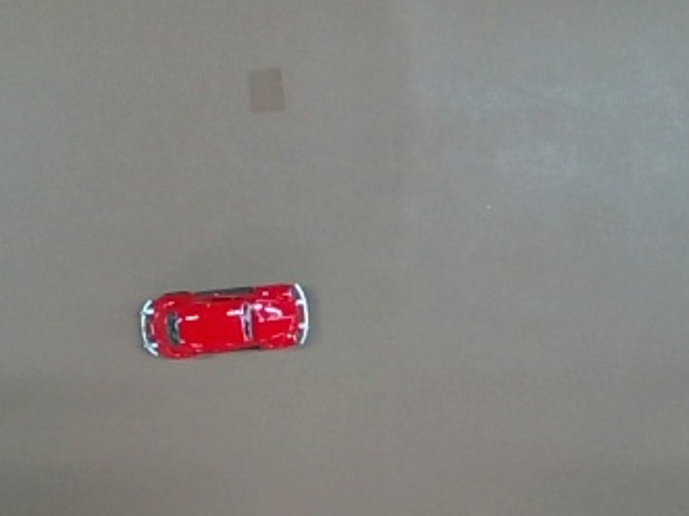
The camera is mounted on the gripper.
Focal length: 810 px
1. How far from point x=334, y=352 is point x=53, y=338? Answer in cm. A rough figure will do. Say it as you would aloud.
twenty centimetres
2. How far is it from point x=685, y=408 over to point x=409, y=38? Answer in cm. A rough figure will do. Say it as you would aloud.
thirty-four centimetres
3. How far does point x=334, y=352 lie from the point of view of this shot? Answer in cm. A rough figure will do. Say it as you would aloud.
fifty-nine centimetres
4. What's the depth of point x=196, y=425 in this frame? Answer in cm. A rough figure will do. Say it as you would aloud.
fifty-eight centimetres
5. Any idea how far point x=196, y=425 is from point x=517, y=221? Answer in cm. A rough figure will do. Say it as you would aloud.
twenty-eight centimetres
